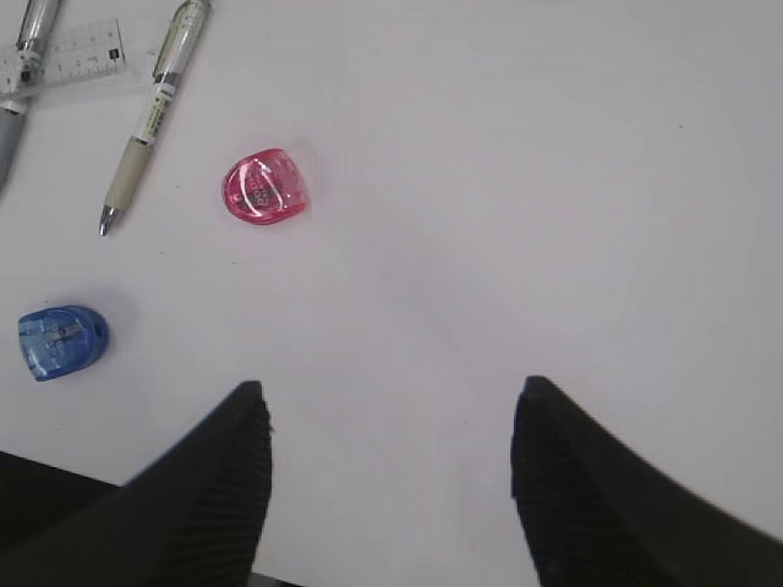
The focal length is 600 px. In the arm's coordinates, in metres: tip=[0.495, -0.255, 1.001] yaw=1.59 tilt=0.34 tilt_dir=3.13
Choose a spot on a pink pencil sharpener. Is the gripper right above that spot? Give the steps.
Pink pencil sharpener: pixel (264, 192)
Where the gripper would land: (376, 283)
Error right in the picture ~ -0.059 m
Error up in the picture ~ 0.050 m
Picture right, in the arm's axes = (cos(yaw), sin(yaw)) = (cos(1.59), sin(1.59)) = (-0.019, 1.000)
Picture up, in the arm's axes = (-sin(yaw), cos(yaw)) = (-1.000, -0.019)
Move = error right * picture right + error up * picture up = -0.059 * (-0.019, 1.000) + 0.050 * (-1.000, -0.019) = (-0.049, -0.060) m
Target = tip + move = (0.495, -0.255) + (-0.049, -0.060) = (0.446, -0.315) m
Distance to move = sqrt((-0.049)**2 + (-0.060)**2) = 0.077 m
Lined up (within 0.02 m)? 0.077 >= 0.02, so no
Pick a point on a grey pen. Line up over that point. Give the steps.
Grey pen: pixel (33, 23)
Where the gripper would land: (376, 283)
Error right in the picture ~ -0.181 m
Error up in the picture ~ 0.140 m
Picture right, in the arm's axes = (cos(yaw), sin(yaw)) = (cos(1.59), sin(1.59)) = (-0.019, 1.000)
Picture up, in the arm's axes = (-sin(yaw), cos(yaw)) = (-1.000, -0.019)
Move = error right * picture right + error up * picture up = -0.181 * (-0.019, 1.000) + 0.140 * (-1.000, -0.019) = (-0.137, -0.184) m
Target = tip + move = (0.495, -0.255) + (-0.137, -0.184) = (0.358, -0.439) m
Distance to move = sqrt((-0.137)**2 + (-0.184)**2) = 0.229 m
Already lined up (within 0.02 m)? 0.229 >= 0.02, so no
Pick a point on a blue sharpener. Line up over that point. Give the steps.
Blue sharpener: pixel (64, 339)
Where the gripper would land: (376, 283)
Error right in the picture ~ -0.162 m
Error up in the picture ~ -0.026 m
Picture right, in the arm's axes = (cos(yaw), sin(yaw)) = (cos(1.59), sin(1.59)) = (-0.019, 1.000)
Picture up, in the arm's axes = (-sin(yaw), cos(yaw)) = (-1.000, -0.019)
Move = error right * picture right + error up * picture up = -0.162 * (-0.019, 1.000) + (-0.026) * (-1.000, -0.019) = (0.029, -0.162) m
Target = tip + move = (0.495, -0.255) + (0.029, -0.162) = (0.524, -0.417) m
Distance to move = sqrt(0.029**2 + (-0.162)**2) = 0.165 m
Already lined up (within 0.02 m)? 0.165 >= 0.02, so no
